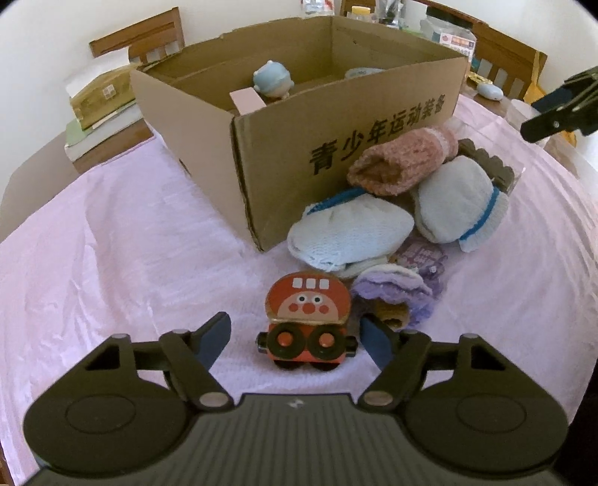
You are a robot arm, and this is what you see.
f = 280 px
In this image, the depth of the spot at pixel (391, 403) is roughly 2.2 in.
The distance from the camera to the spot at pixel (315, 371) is 5.9 in.
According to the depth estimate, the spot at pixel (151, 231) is 8.4 in from the camera.
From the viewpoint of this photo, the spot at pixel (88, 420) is 1.6 in away.
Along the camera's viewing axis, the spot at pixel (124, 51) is 12.0 in out.
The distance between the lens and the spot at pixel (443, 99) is 8.9 in.
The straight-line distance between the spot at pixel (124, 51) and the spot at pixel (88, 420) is 20.1 in.
